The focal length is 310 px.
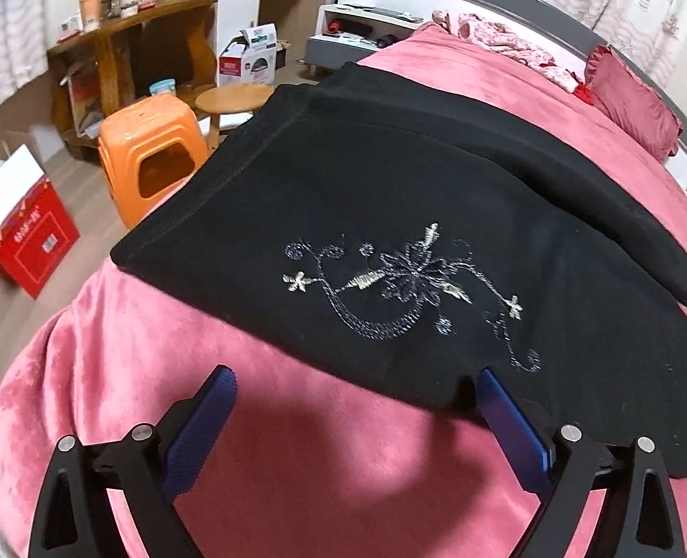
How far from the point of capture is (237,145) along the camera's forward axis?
21.7 centimetres

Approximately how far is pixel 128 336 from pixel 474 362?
174mm

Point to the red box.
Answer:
[29, 242]

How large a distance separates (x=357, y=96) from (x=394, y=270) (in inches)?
7.91

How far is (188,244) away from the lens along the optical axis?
157 millimetres

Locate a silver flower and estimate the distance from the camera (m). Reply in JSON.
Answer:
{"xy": [407, 287], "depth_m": 0.151}

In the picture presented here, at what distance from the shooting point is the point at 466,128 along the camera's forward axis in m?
0.232

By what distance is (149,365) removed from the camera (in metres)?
0.122

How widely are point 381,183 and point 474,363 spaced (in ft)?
0.412

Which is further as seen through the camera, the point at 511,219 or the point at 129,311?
the point at 511,219

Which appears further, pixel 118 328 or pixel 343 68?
pixel 343 68

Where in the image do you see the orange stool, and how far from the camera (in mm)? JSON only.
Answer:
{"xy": [153, 152], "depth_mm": 597}

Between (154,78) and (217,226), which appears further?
(154,78)

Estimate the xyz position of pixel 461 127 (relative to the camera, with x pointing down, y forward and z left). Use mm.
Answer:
(-135, 232, -103)

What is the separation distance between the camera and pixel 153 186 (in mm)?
705

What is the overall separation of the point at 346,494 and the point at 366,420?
3.5 centimetres

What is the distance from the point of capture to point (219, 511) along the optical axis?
91mm

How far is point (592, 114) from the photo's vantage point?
2.346ft

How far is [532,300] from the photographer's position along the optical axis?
159 mm

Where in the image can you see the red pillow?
[631, 103]

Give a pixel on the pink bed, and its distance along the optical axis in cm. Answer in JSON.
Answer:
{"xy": [268, 451], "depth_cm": 11.1}

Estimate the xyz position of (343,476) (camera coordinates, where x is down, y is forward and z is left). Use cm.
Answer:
(8.3, 10.9, 0.1)
